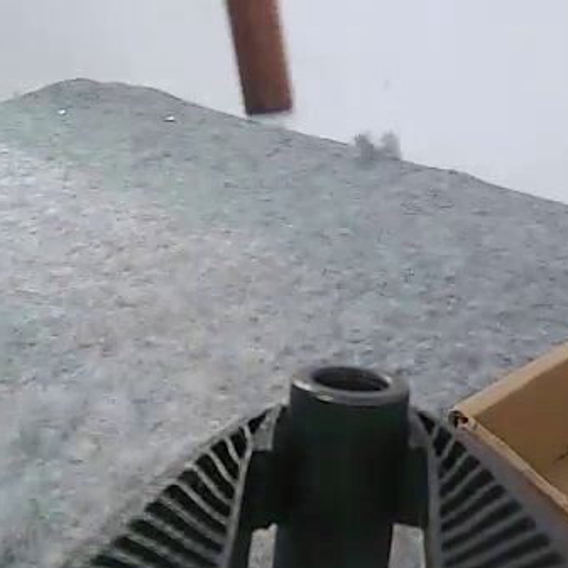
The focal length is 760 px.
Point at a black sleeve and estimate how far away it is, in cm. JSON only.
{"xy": [340, 489], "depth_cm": 11.5}
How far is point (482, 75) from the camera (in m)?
0.475
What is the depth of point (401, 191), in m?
0.473
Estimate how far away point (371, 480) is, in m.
0.116
